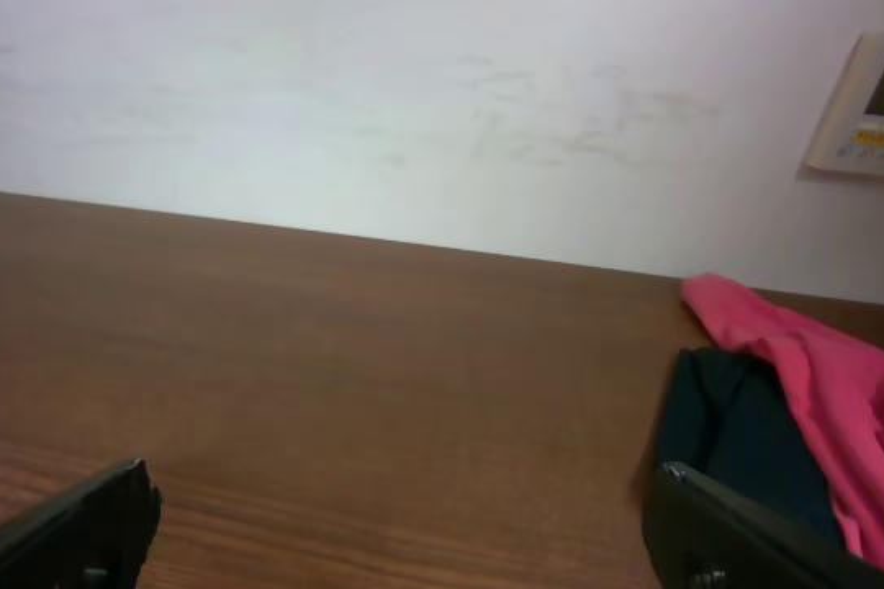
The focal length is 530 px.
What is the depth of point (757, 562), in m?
0.067
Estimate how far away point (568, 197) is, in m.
0.599
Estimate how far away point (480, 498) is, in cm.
31.3
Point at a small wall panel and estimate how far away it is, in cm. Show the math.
Location: (879, 107)
Opposite edges: (866, 33), (866, 180)
Span in the image = 180 − 33 = 147 px
True span ≈ 14.7 cm
Distance = focal length × true span ÷ span in the image = 530 × 14.7 ÷ 147 = 53.0 cm
